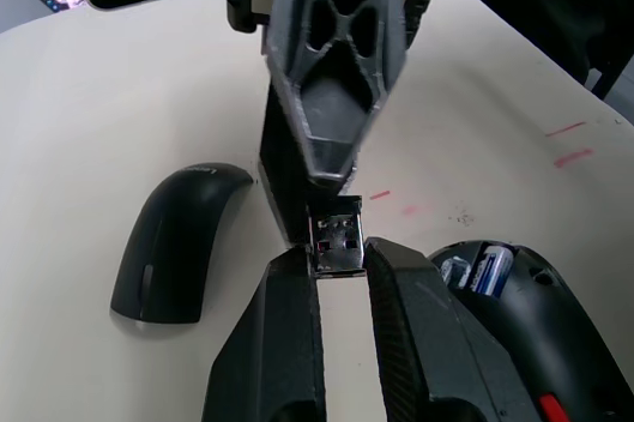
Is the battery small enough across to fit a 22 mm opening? Yes
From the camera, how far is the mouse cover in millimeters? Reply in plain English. 251 mm, roughly.
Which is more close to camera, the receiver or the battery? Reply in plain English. The receiver.
